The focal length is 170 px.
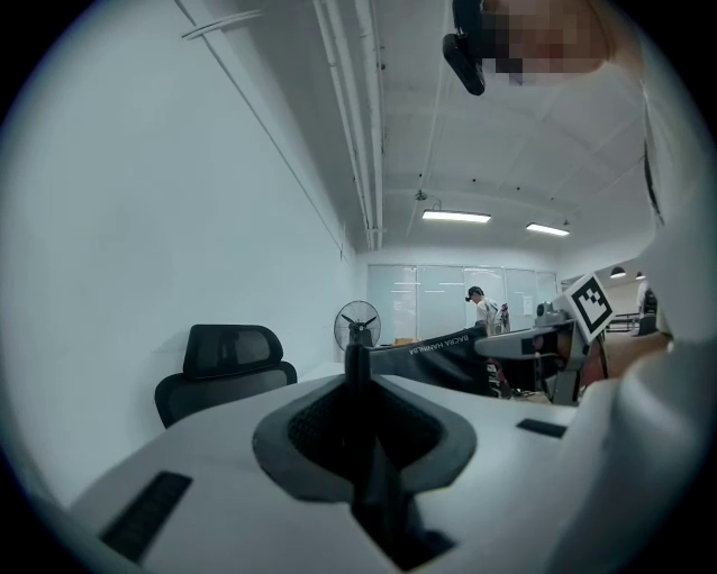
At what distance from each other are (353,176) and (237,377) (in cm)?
285.2

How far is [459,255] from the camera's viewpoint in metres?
3.584

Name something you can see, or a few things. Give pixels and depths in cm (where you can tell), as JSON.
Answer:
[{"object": "chair", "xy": [224, 362], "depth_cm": 45.0}, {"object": "bag", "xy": [355, 371]}]

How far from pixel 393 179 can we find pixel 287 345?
10.921ft

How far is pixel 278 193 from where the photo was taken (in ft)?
2.987

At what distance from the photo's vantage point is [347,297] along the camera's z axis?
3012 mm

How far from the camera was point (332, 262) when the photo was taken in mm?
2096

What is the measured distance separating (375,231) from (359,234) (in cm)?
100.1

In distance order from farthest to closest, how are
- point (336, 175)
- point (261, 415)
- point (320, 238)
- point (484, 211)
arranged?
1. point (484, 211)
2. point (336, 175)
3. point (320, 238)
4. point (261, 415)

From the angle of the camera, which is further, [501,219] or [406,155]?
[501,219]

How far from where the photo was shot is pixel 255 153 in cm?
65.8

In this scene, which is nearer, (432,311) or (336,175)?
(336,175)

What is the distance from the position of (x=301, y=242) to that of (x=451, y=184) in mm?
3249

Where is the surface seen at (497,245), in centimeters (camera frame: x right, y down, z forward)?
(341.4, -103.4, 345.3)

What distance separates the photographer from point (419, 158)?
2.462m

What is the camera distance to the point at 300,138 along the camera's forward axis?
1.121 metres

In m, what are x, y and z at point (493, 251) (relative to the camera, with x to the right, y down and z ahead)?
(3.285, -0.883, 3.454)

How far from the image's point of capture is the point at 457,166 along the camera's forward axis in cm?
248.5
